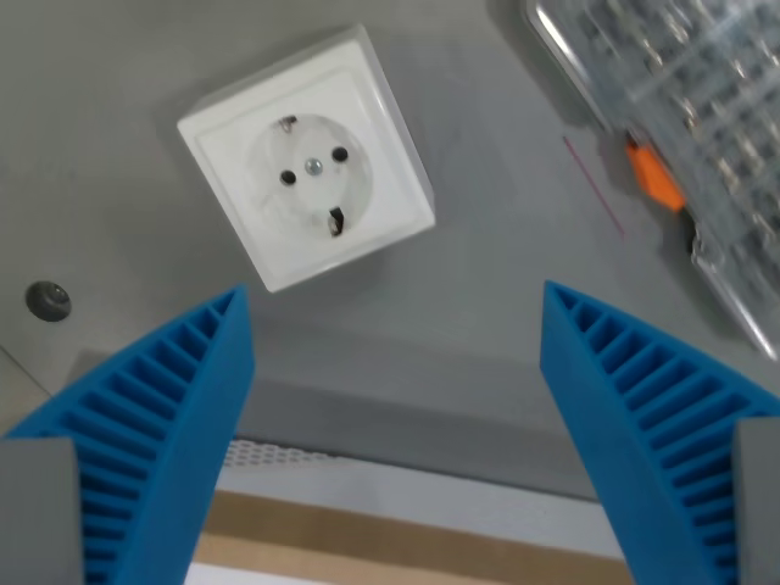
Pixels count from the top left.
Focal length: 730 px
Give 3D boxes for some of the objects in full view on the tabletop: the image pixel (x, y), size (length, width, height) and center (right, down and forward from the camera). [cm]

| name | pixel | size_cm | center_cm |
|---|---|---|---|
| white power socket | [312, 159] | [6.2, 6.1, 5.1] | [-2.4, -4.7, 24.7] |

